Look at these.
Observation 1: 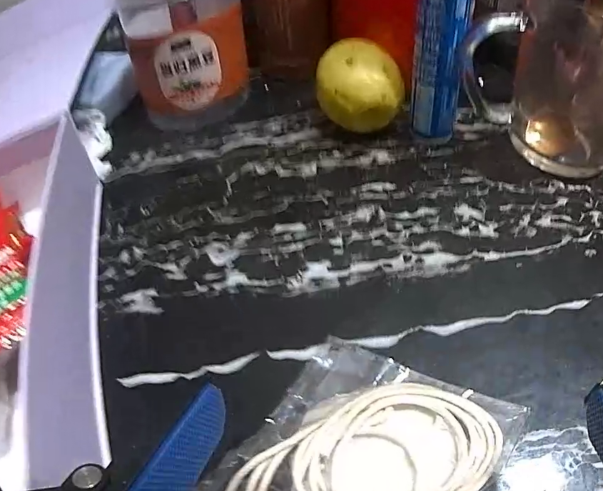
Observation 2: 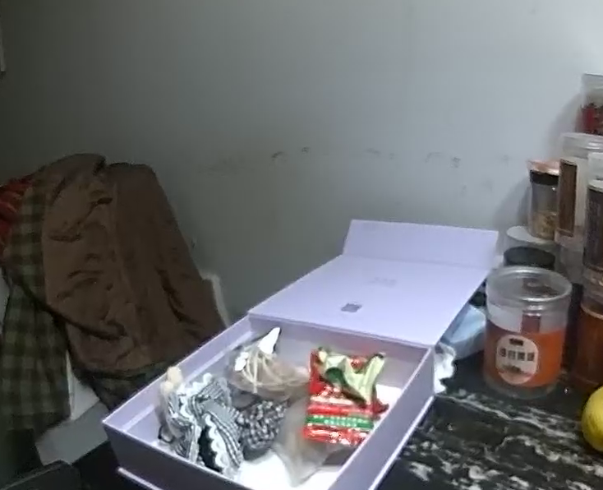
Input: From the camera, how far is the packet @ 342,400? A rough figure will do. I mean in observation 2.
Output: 41 cm
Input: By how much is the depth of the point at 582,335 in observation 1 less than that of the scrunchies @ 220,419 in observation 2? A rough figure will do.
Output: 22 cm
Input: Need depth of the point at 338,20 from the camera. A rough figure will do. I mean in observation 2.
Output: 73 cm
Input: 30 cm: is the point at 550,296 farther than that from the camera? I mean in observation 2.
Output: Yes
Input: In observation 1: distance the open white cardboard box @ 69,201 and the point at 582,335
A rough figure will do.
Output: 26 cm
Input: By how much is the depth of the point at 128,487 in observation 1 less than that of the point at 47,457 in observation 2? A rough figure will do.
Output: 74 cm
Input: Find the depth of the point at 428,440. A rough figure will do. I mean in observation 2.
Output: 41 cm
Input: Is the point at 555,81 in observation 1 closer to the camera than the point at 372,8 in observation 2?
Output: Yes
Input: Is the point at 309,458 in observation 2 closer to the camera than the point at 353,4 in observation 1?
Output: No
